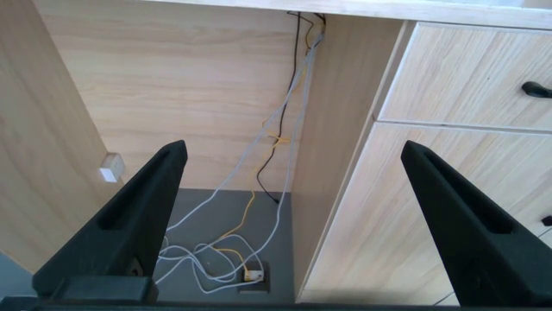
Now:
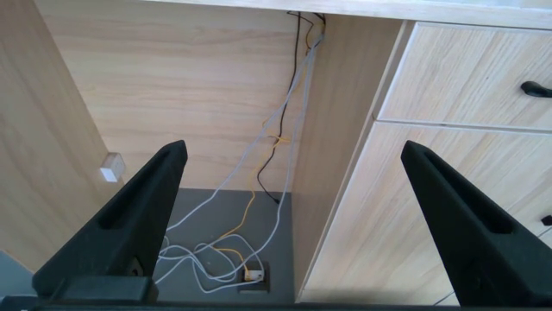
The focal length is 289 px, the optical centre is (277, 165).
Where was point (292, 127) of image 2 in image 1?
[292, 127]
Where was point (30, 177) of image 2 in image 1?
[29, 177]
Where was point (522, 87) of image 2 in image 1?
[523, 88]
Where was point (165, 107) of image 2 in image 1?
[164, 107]
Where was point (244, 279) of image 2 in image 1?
[244, 279]
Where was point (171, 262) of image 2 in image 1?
[170, 262]
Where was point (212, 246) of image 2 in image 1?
[212, 246]
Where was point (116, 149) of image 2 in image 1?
[116, 149]
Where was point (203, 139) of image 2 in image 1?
[202, 139]
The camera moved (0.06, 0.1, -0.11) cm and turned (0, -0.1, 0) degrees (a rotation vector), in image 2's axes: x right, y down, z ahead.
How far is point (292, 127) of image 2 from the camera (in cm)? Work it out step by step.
Same point in image 1: (292, 127)
Lens distortion: small
Corrected for the turn = (292, 127) rotated by (0, 0.1, 0) degrees = (293, 127)
Shift in x = 293 - 292 = 1 px, too small to triangulate
Depth ≈ 103.5 cm
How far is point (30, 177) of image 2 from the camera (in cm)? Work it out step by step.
Same point in image 1: (29, 177)
Lens distortion: small
Corrected for the turn = (29, 177) rotated by (0, 0.1, 0) degrees = (30, 177)
Shift in x = 30 - 30 = 0 px, too small to triangulate
Depth ≈ 78.3 cm
